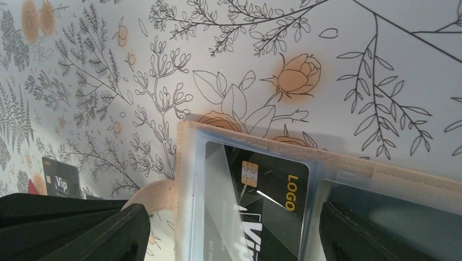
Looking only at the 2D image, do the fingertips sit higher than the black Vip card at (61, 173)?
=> No.
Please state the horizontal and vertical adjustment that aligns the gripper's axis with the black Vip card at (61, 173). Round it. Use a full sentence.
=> The alignment correction needed for the black Vip card at (61, 173) in the tool frame is 19cm left and 7cm down.
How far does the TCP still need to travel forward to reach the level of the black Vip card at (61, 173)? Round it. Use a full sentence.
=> Along the tool axis, the black Vip card at (61, 173) sits beyond the tool tip by 13cm.
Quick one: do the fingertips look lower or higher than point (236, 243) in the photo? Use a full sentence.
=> The fingertips are higher in the photo.
